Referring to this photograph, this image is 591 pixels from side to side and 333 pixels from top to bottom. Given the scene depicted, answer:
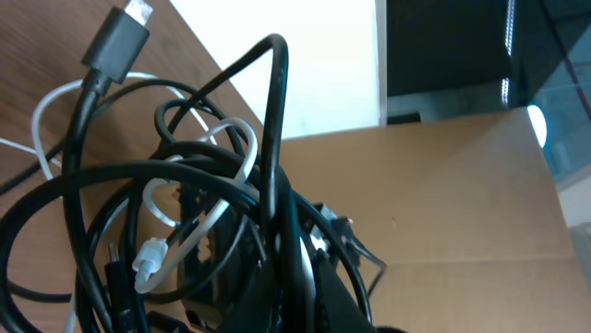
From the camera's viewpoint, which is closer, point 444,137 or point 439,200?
point 439,200

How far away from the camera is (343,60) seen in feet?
2.242

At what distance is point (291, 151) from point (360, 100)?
0.291 m

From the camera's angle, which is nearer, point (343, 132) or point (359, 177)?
point (359, 177)

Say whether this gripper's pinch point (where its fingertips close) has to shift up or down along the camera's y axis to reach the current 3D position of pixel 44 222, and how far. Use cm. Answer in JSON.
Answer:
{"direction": "down", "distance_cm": 2.2}

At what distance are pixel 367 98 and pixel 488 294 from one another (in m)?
0.563

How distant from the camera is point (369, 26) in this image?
1.964 feet

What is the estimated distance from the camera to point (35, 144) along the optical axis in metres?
0.295

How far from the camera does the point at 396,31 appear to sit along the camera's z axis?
0.723 metres

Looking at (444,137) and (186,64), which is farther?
(444,137)

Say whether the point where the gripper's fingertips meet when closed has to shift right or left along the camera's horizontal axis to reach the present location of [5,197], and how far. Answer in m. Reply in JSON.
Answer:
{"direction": "left", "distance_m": 0.263}

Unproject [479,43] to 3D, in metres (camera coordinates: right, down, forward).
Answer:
(0.499, -0.337, 0.815)

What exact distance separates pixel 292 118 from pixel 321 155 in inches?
6.13

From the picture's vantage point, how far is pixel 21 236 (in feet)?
0.912

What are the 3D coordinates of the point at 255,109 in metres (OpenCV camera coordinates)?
(-0.121, -0.163, 0.857)

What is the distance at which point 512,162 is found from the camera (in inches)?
31.41

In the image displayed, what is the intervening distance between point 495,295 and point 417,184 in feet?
1.041

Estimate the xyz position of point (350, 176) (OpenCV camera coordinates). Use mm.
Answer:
(159, 28, 911)

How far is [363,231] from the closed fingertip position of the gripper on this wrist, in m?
0.777

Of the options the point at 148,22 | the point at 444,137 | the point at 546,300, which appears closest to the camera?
the point at 148,22

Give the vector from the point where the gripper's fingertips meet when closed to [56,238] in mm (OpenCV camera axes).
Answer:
(-249, 40, 213)

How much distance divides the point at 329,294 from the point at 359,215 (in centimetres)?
81.4

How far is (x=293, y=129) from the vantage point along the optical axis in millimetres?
964

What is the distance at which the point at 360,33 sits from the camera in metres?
0.614

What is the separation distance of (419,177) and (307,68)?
0.441 meters

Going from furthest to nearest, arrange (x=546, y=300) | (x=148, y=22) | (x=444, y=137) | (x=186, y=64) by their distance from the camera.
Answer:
(x=444, y=137) → (x=546, y=300) → (x=186, y=64) → (x=148, y=22)

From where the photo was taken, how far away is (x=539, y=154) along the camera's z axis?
0.786m
